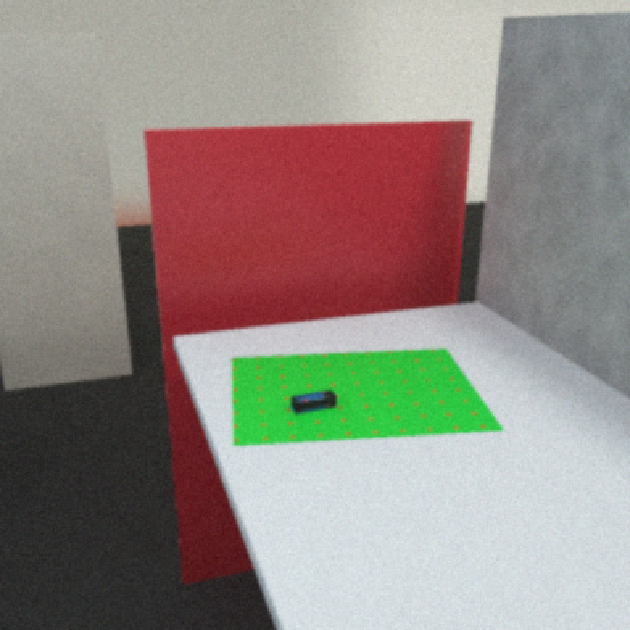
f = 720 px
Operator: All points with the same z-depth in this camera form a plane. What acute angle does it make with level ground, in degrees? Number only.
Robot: 69
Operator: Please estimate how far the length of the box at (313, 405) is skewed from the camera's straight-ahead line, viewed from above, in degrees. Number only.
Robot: 69
